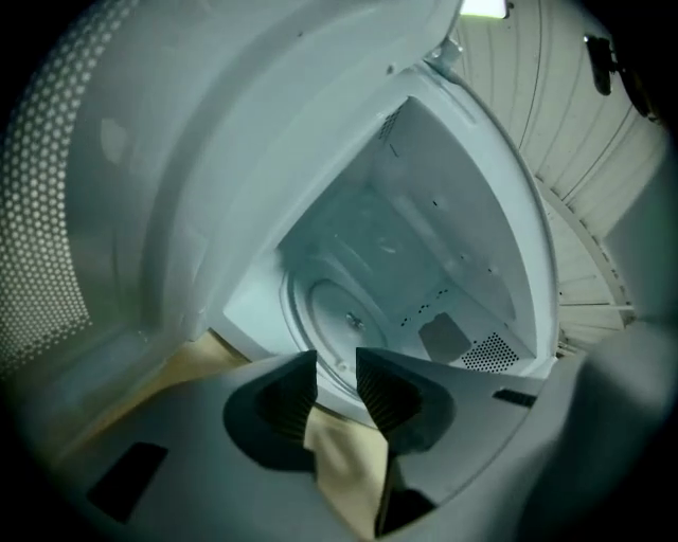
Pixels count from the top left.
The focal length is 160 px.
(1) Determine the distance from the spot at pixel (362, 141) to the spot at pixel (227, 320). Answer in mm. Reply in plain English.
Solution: The Euclidean distance from the spot at pixel (362, 141) to the spot at pixel (227, 320) measures 148 mm.
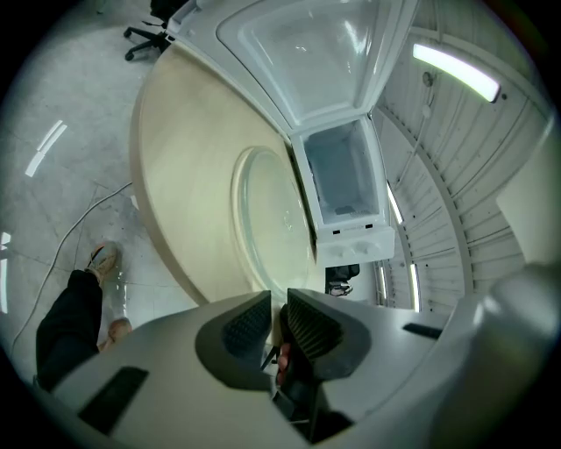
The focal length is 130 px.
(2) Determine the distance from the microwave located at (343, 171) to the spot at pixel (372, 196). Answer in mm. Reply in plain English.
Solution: The Euclidean distance from the microwave located at (343, 171) to the spot at pixel (372, 196) measures 247 mm.
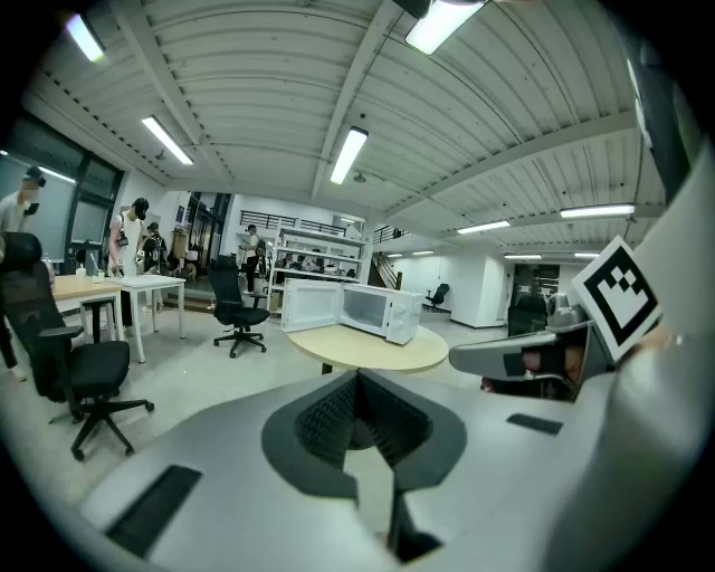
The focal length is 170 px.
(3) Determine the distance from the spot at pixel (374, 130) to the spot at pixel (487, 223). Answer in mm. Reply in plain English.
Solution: The Euclidean distance from the spot at pixel (374, 130) to the spot at pixel (487, 223) measures 2839 mm.
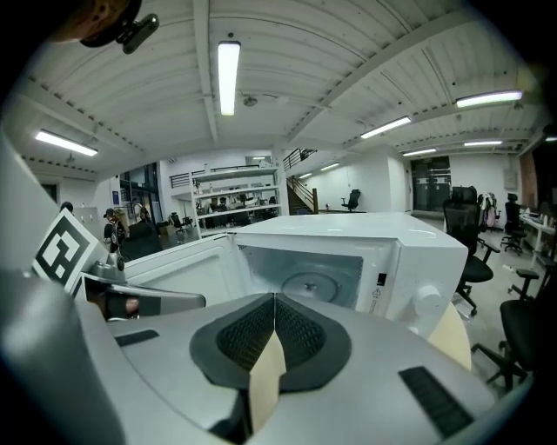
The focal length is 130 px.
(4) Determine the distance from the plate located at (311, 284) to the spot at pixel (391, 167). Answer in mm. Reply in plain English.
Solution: The Euclidean distance from the plate located at (311, 284) to the spot at pixel (391, 167) measures 5249 mm.
